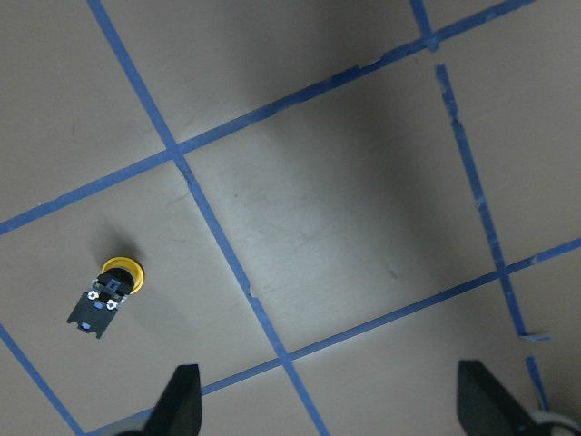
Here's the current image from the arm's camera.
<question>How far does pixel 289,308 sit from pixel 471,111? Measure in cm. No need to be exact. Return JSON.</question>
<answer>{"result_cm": 25}</answer>
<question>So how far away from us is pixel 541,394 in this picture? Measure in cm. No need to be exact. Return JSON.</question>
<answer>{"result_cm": 47}</answer>
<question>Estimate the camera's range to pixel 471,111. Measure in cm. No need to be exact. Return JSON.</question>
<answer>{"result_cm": 36}</answer>
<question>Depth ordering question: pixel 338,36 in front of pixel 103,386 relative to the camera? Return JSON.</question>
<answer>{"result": true}</answer>
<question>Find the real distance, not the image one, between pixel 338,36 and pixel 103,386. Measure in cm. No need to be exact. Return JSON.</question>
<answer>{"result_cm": 40}</answer>
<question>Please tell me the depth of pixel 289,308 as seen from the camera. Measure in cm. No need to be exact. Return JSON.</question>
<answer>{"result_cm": 41}</answer>
